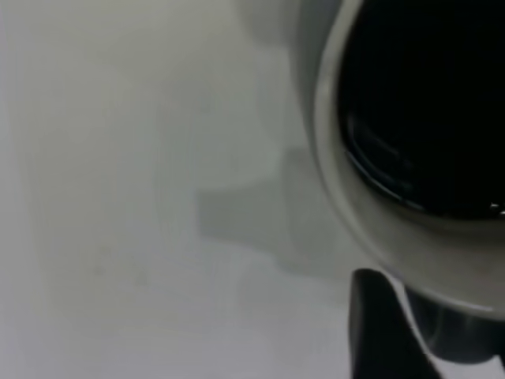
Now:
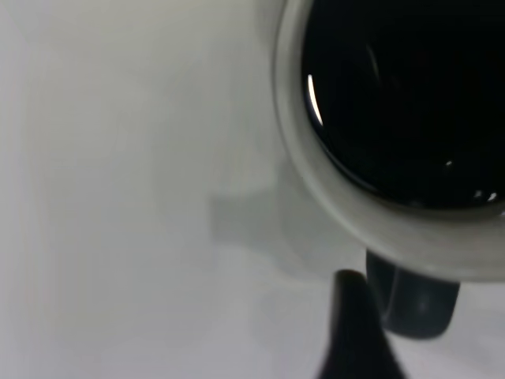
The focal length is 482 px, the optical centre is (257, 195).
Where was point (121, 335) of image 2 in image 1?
[115, 44]
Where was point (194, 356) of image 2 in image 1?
[215, 73]
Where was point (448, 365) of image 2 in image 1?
out of view
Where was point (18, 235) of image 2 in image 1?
out of view
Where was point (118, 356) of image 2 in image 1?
[113, 79]
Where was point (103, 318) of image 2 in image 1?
[91, 16]
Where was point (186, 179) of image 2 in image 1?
out of view
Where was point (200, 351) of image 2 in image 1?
[223, 65]
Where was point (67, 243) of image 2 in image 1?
out of view
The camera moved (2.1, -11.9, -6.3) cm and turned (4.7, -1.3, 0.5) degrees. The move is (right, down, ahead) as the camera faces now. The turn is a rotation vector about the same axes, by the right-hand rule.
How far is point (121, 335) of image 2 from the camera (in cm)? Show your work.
In image 1: (115, 44)
Lens distortion: small
Corrected for the turn = (115, 44) rotated by (-4.7, 1.3, -0.5) degrees = (129, 88)
Parallax in y = 88 - 335 = -247 px
Pixels from centre = 88 - 195 = -107 px
Depth = (focal length * move down - pixels from centre * move ahead) / parallax = (482 * (-11.9) - (-107) * (-6.3)) / (-247) = (-5735.8 - 674.1) / (-247) = -6409.9 / (-247) = 26.0 cm
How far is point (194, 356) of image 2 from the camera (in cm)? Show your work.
In image 1: (215, 73)
Lens distortion: small
Corrected for the turn = (215, 73) rotated by (-4.7, 1.3, -0.5) degrees = (226, 115)
Parallax in y = 115 - 356 = -241 px
Pixels from centre = 115 - 195 = -80 px
Depth = (focal length * move down - pixels from centre * move ahead) / parallax = (482 * (-11.9) - (-80) * (-6.3)) / (-241) = (-5735.8 - 504) / (-241) = -6239.8 / (-241) = 25.9 cm
